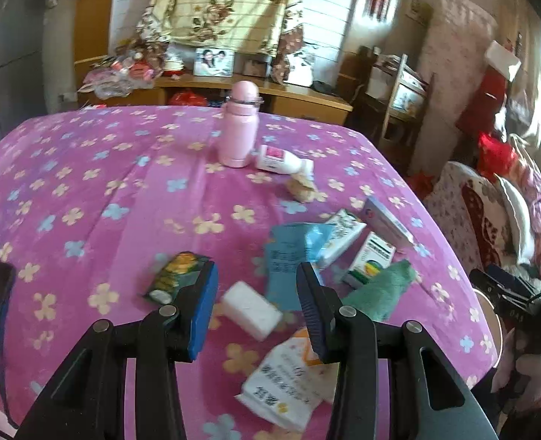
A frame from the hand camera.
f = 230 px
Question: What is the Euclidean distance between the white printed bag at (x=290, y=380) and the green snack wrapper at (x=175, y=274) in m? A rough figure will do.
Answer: They're about 0.17 metres apart.

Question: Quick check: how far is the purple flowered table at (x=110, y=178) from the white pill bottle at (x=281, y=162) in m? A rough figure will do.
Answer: Roughly 0.33 metres.

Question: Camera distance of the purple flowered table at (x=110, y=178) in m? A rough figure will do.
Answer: Looks like 0.35 metres.

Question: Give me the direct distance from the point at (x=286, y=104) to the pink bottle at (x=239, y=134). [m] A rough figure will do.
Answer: About 1.11 metres, straight-line.

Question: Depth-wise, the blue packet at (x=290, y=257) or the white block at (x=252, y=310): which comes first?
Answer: Should be the white block.

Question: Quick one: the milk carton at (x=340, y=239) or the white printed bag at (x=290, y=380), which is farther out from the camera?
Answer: The milk carton lies farther out.

